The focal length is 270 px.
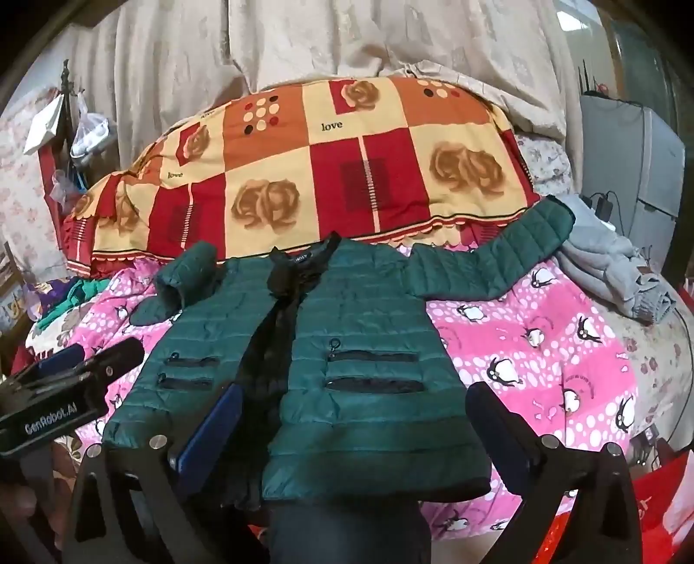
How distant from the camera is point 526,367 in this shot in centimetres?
31.4

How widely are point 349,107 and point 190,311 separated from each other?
64.4cm

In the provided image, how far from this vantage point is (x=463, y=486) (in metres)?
0.163

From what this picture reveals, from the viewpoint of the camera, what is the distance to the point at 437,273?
47.0 centimetres

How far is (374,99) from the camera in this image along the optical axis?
565mm

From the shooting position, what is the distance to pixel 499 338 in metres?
0.363

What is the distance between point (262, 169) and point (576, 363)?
80.9 cm

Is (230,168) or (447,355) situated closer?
(447,355)

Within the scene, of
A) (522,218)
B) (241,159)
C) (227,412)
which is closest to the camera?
(227,412)

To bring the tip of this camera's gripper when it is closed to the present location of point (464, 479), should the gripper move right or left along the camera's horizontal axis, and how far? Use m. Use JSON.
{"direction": "right", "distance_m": 0.090}

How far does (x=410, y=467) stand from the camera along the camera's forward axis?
0.183 metres

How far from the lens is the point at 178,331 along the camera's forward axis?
1.308 ft

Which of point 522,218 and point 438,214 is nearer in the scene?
point 522,218

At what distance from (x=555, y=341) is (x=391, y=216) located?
0.456 meters

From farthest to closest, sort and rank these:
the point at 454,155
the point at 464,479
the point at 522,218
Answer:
the point at 454,155
the point at 522,218
the point at 464,479

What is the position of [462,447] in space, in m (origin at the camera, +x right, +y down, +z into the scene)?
(0.097, 0.120, 0.194)

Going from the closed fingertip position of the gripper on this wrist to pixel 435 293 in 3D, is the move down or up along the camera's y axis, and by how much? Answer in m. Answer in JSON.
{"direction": "up", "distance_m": 0.062}

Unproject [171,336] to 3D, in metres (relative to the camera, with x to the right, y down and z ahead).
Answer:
(-0.308, 0.050, 0.387)

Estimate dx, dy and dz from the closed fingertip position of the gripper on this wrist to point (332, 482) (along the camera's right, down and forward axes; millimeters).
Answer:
(-15, 99, 47)

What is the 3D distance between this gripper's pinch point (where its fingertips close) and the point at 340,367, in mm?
192

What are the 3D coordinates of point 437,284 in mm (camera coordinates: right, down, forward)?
(155, -40, 454)

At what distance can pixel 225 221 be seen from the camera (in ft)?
2.188

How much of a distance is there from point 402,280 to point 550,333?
27.8cm

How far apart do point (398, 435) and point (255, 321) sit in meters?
0.284

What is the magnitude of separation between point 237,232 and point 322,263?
0.925 ft

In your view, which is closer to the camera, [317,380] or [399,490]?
[399,490]

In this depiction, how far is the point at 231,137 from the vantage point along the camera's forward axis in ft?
2.042
